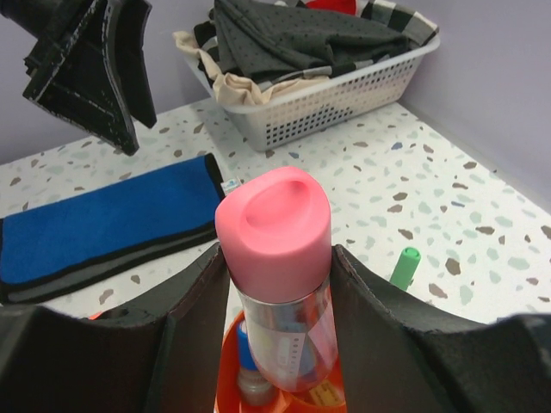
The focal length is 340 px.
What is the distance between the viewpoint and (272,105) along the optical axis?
1.370 ft

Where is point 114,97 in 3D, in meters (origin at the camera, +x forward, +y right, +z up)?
(0.266, -0.133, 0.090)

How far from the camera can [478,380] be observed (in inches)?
1.68

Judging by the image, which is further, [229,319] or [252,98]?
[252,98]

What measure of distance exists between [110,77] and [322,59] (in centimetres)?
27.4

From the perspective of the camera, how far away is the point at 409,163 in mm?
479

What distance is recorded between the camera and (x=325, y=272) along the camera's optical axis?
13.2 centimetres

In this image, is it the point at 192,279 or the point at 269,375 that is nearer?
the point at 192,279

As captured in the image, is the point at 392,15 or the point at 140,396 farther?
the point at 392,15

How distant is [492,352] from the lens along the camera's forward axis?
0.040m

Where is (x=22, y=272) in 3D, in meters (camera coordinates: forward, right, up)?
(0.401, -0.311, -0.073)

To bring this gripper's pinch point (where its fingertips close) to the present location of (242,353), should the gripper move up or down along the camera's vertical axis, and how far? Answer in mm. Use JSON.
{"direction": "down", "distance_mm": 87}

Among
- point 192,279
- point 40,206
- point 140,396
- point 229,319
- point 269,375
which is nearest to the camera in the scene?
point 140,396

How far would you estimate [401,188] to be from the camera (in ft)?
1.475

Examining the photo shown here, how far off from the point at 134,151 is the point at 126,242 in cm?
16.8

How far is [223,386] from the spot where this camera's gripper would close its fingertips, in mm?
141

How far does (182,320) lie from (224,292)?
2.11 inches

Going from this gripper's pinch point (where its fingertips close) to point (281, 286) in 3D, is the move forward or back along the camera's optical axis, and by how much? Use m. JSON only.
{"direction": "back", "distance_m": 0.029}

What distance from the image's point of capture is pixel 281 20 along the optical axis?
20.82 inches

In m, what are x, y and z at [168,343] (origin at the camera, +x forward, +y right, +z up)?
(0.069, -0.023, -0.027)

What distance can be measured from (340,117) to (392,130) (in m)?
0.084

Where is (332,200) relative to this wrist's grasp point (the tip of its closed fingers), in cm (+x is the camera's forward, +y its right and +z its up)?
(29.7, 6.7, 3.2)

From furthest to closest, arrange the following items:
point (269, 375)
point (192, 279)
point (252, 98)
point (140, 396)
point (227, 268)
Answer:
point (252, 98) > point (269, 375) > point (227, 268) > point (192, 279) > point (140, 396)

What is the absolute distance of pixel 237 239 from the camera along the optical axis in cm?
11.2

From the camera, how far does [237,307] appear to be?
1.179ft

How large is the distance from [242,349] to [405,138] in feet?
1.331

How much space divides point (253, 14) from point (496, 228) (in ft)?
1.410
